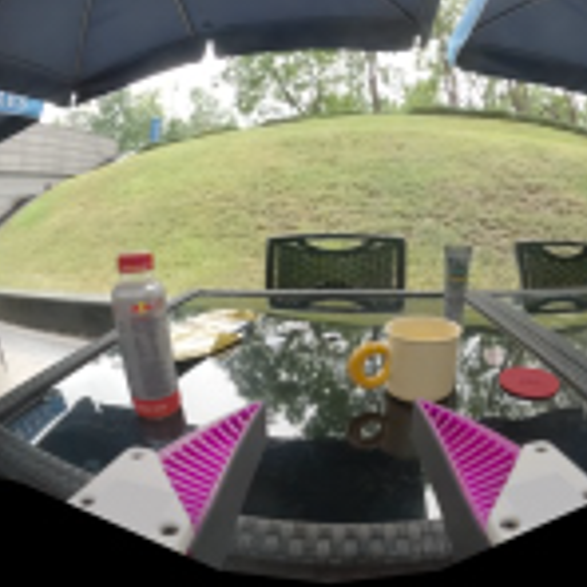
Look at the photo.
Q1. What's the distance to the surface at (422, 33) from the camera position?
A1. Depth: 1.33 meters.

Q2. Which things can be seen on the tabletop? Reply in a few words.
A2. Bottle, mug, tube, red disc, yellowish crumpled item

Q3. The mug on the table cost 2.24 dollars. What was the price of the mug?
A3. The mug cost 2.24 dollars.

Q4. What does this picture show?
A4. A two-fingered gripper reaches over a glossy outdoor table holding a bottle, a mug and a few other items, with a grassy slope behind.

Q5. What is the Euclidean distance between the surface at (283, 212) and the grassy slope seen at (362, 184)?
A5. roughly 1.02 meters

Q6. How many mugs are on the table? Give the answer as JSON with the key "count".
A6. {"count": 1}

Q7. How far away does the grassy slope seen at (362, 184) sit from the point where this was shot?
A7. Close to 3.92 meters.

